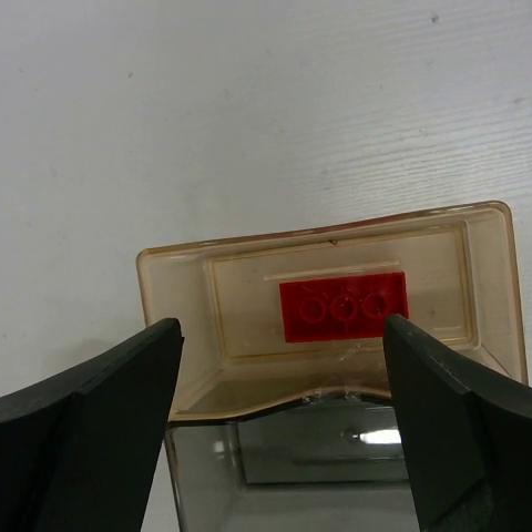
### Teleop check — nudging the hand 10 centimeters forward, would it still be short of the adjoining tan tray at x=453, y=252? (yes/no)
No.

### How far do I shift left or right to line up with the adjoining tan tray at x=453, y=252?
Right: 0.089 meters.

